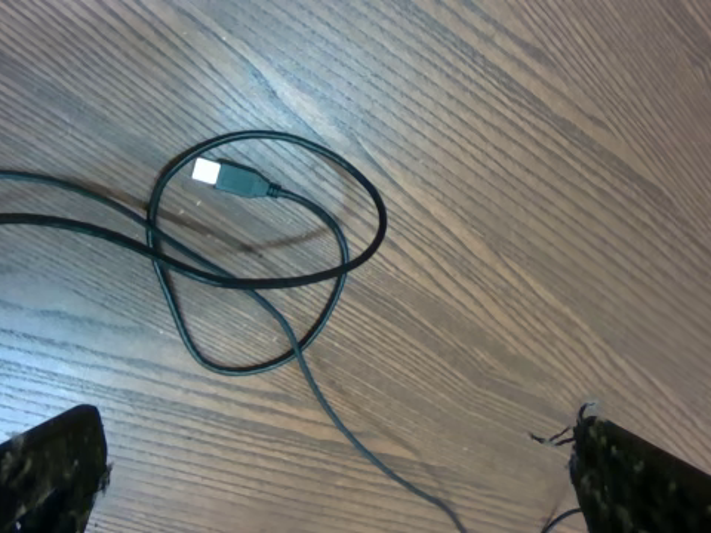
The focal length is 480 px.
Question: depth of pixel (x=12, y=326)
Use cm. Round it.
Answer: Approx. 25 centimetres

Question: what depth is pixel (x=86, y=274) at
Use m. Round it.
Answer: Approx. 0.26 metres

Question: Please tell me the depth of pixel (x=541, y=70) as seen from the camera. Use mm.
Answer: Approx. 319 millimetres

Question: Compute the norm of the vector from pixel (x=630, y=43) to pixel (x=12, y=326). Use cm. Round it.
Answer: Approx. 43 centimetres

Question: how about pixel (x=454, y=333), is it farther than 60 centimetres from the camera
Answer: No

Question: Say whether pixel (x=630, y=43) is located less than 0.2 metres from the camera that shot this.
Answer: No

